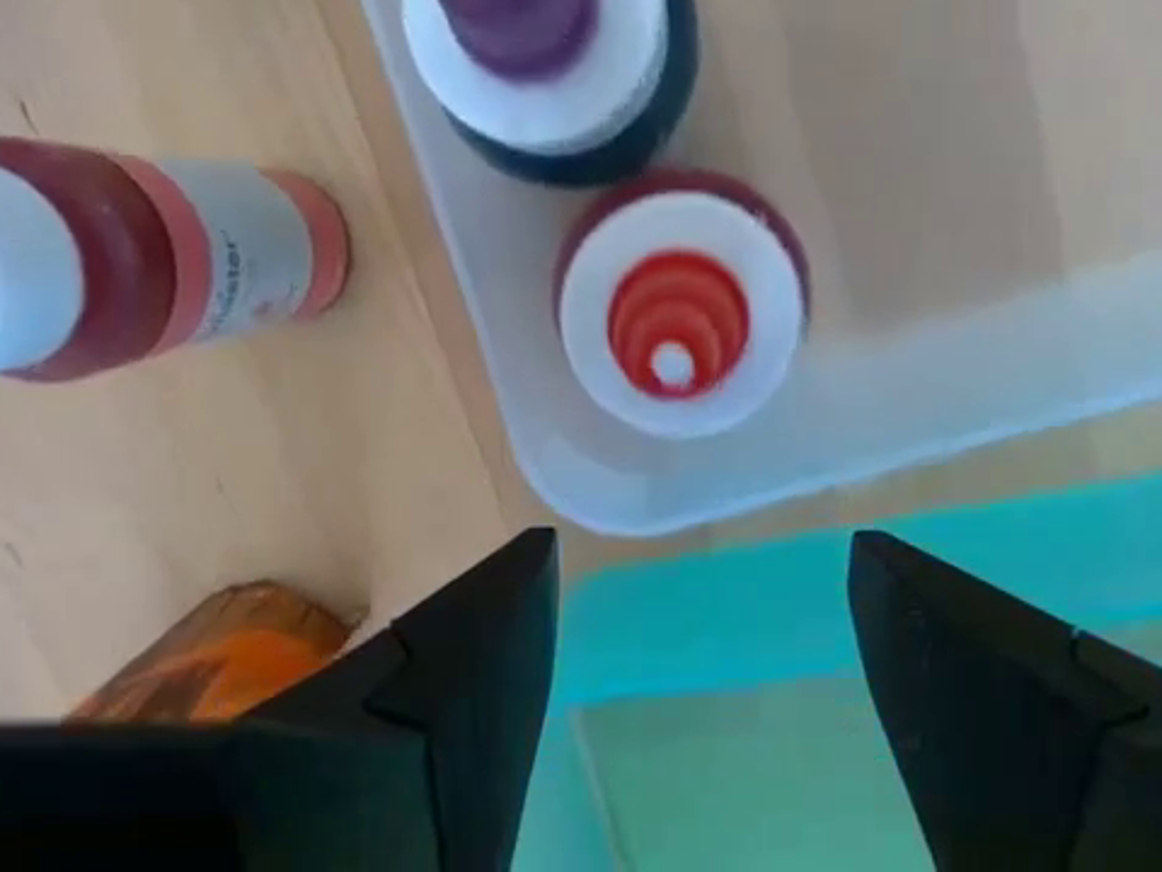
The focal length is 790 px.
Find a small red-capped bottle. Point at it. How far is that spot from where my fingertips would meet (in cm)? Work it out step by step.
Where the fingertips would meet: at (714, 565), depth ≈ 10.9 cm
Small red-capped bottle: at (68, 257), depth ≈ 10.3 cm
Forward = object depth − fingertip depth = 10.3 − 10.9 = -0.6 cm
Right of the fingertips ≈ -8.6 cm
Down from the fingertips ≈ -4.1 cm
Distance = √(forward² + right² + down²) = √((-0.6)² + (-8.6)² + (-4.1)²) = 9.5 cm
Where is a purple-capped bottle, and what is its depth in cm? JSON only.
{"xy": [558, 76], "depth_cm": 7.9}
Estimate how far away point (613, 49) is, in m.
0.08
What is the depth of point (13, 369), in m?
0.10
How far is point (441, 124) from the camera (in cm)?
17.5
